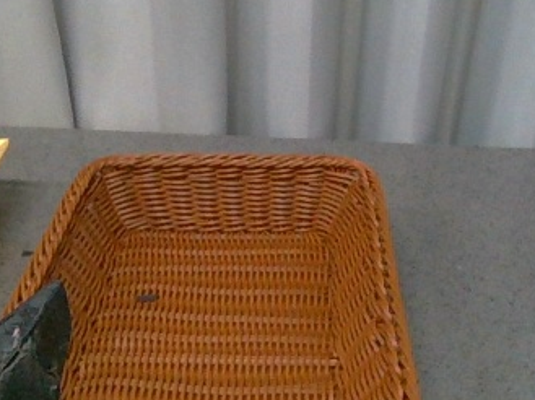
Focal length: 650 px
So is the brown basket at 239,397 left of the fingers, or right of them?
left
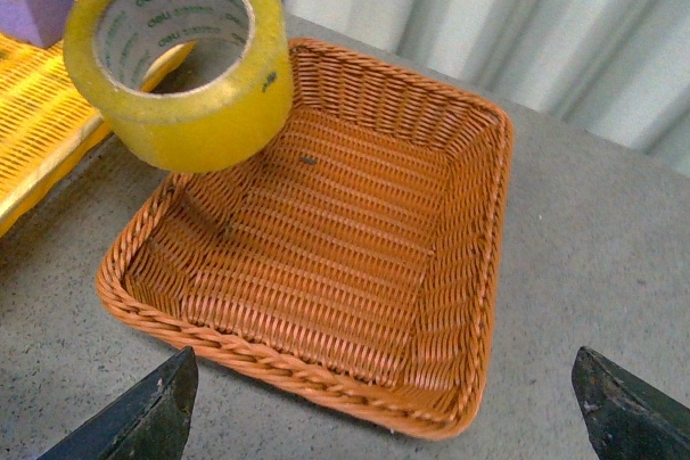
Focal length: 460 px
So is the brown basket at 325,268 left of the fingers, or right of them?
left
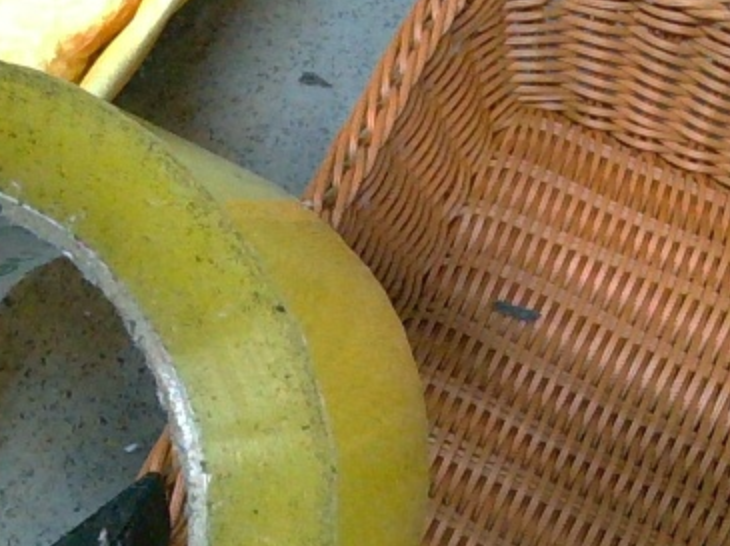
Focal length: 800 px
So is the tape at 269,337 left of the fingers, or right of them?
left
